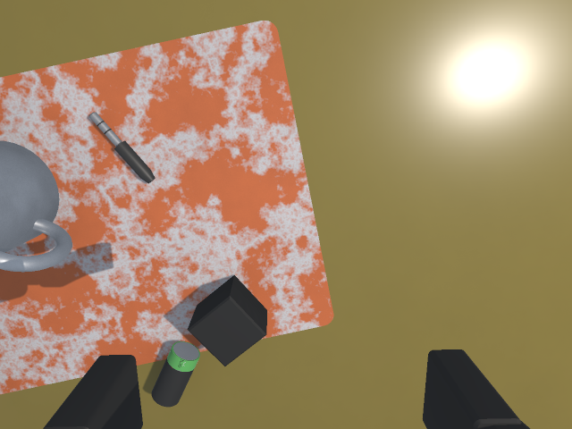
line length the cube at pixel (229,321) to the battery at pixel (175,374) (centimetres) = 7.8
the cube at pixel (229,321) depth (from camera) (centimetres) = 29.6
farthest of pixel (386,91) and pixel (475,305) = pixel (475,305)
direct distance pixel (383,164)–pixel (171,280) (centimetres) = 20.7
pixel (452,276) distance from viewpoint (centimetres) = 34.4
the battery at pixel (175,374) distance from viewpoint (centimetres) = 32.5
